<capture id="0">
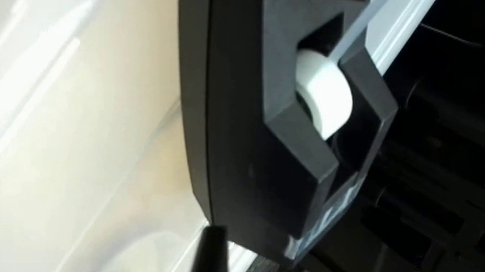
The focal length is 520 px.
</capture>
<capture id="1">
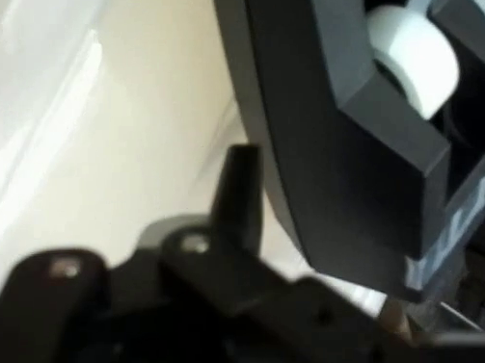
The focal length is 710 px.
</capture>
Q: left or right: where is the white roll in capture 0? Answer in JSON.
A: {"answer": "right"}
